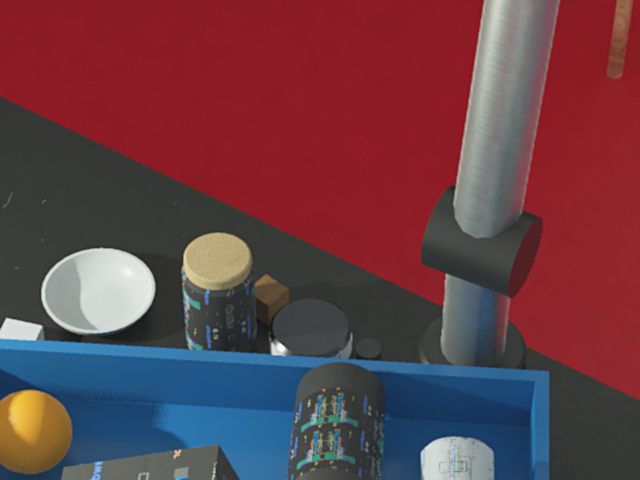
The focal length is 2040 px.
[request] For this image, determine the depth of the bowl at pixel x=98, y=291. A rough figure will do.
[reply] approximately 2.2 m
[request] Taking depth into account, what's the distance between the jar at pixel x=219, y=294 and the bowl at pixel x=98, y=291? A rough figure will do.
[reply] approximately 0.2 m
[request] Quick one: depth of point x=601, y=348? A rough figure will do.
[reply] approximately 3.3 m
[request] Please report the distance between the lens and the can at pixel x=311, y=330. A rough figure will do.
[reply] approximately 2.1 m
[request] How far is the cube at pixel x=269, y=298 from where the picture was taken? A rough figure will do.
[reply] approximately 2.1 m
[request] Depth order question: does point x=4, y=63 come after point x=531, y=15 going away from the camera?
[reply] yes
[request] Tell me the distance from the camera to the jar at pixel x=219, y=294. A rough figure will do.
[reply] approximately 2.0 m
